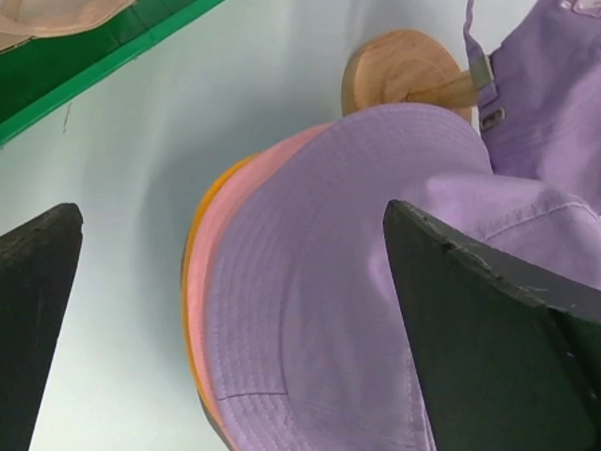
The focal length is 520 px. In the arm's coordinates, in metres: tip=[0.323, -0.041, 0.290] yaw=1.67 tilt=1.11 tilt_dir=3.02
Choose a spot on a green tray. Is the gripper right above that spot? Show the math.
Green tray: pixel (74, 82)
Spot straight below the gripper: (91, 236)
Error right in the image ≈ -0.025 m
Error up in the image ≈ 0.102 m
Image right, in the arm's axes = (cos(yaw), sin(yaw)) = (cos(1.67), sin(1.67)) = (-0.099, 0.995)
Image up, in the arm's axes = (-sin(yaw), cos(yaw)) = (-0.995, -0.099)
Move = error right · image right + error up · image up = -0.025 · (-0.099, 0.995) + 0.102 · (-0.995, -0.099) = (-0.099, -0.035) m
Target = tip + move = (0.323, -0.041) + (-0.099, -0.035) = (0.224, -0.076) m
Distance to move = √((-0.099)² + (-0.035)²) = 0.105 m
Lined up (within 0.02 m)? 0.105 ≥ 0.02, so no
